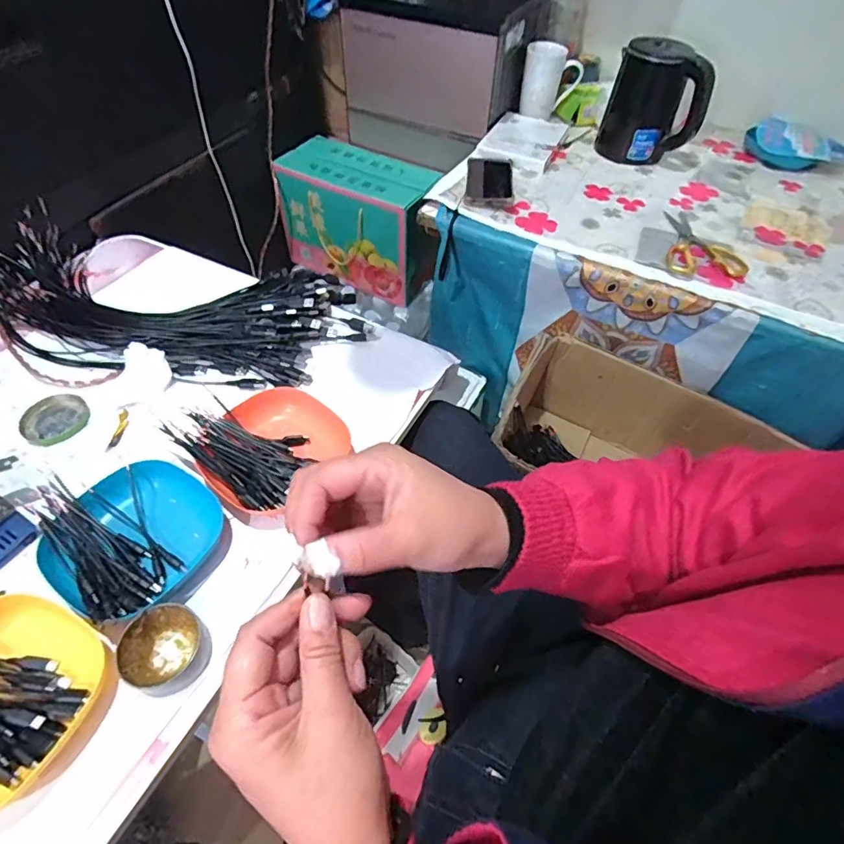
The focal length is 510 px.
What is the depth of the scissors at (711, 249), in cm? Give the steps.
Opposite edges: (663, 211), (746, 276)
Real size parallel to the image plane ≈ 16.1 cm
Apparent size = √((746 − 663)² + (276 − 211)²) = 105 px
Depth = focal length × real size ÷ apparent size = 510 × 16.1 ÷ 105 = 78.2 cm
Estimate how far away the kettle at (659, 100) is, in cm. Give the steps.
Opposite edges: (676, 39), (637, 165)
Real size parallel to the image plane ≈ 23.5 cm
Apparent size = √((676 − 637)² + (165 − 39)²) = 132 px
Depth = focal length × real size ÷ apparent size = 510 × 23.5 ÷ 132 = 90.8 cm
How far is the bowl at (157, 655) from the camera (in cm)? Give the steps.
Opposite edges: (116, 650), (211, 650)
Real size parallel to the image plane ≈ 7.7 cm
Apparent size = 211 − 116 = 95 px
Depth = focal length × real size ÷ apparent size = 510 × 7.7 ÷ 95 = 41.3 cm
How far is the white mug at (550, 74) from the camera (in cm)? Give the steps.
Opposite edges: (546, 40), (546, 119)
Real size parallel to the image plane ≈ 15.6 cm
Apparent size = 119 − 40 = 79 px
Depth = focal length × real size ÷ apparent size = 510 × 15.6 ÷ 79 = 100.7 cm
